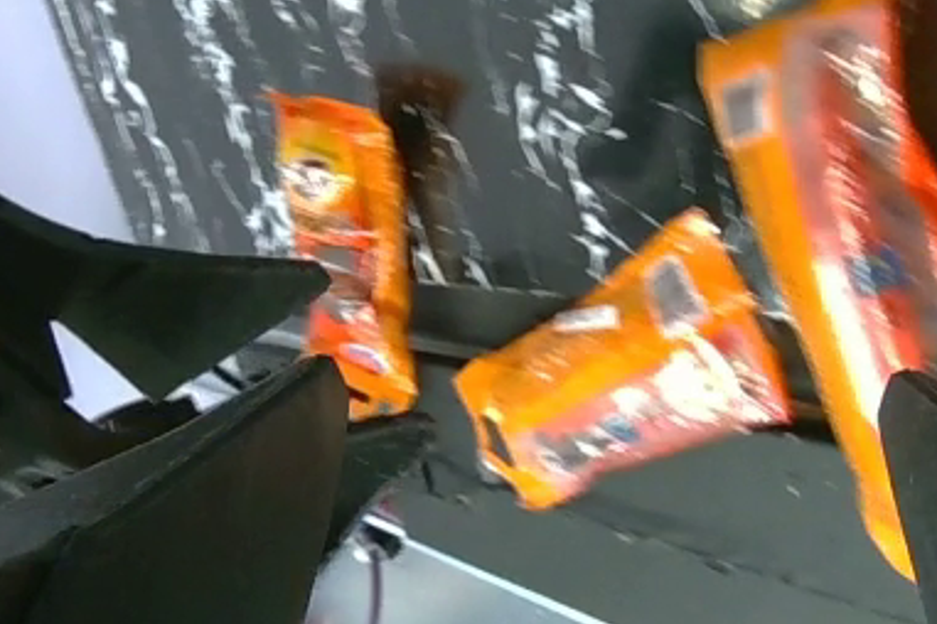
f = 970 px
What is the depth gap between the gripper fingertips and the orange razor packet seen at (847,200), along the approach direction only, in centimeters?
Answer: Something like 9.2 cm.
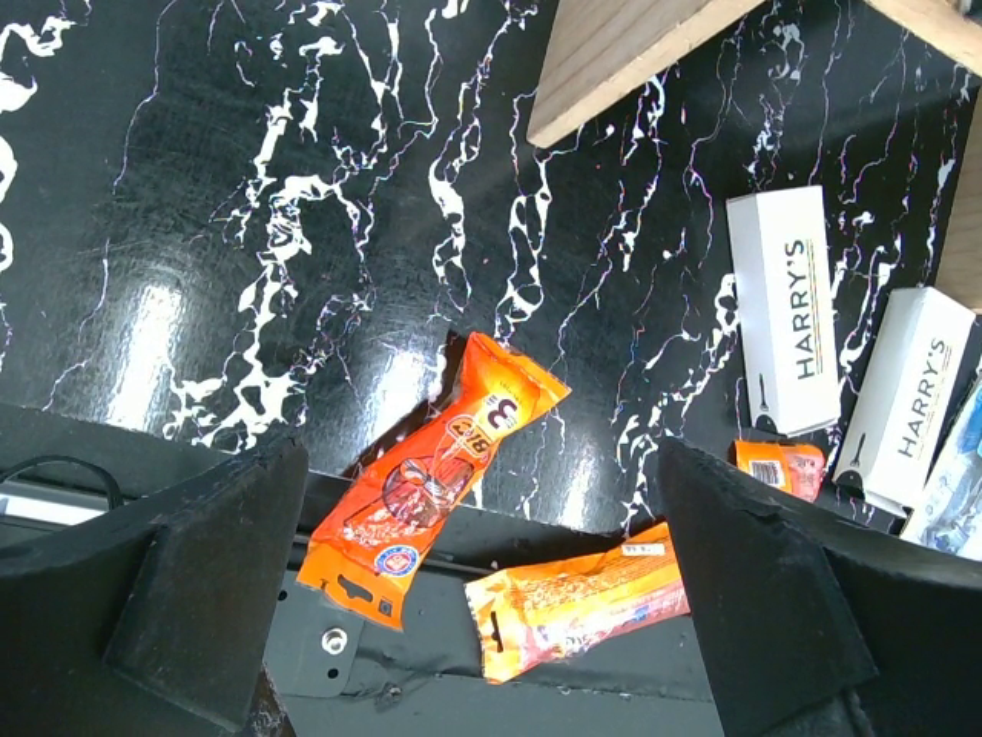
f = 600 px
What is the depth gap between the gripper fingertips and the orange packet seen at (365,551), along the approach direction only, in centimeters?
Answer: Something like 5.5 cm.
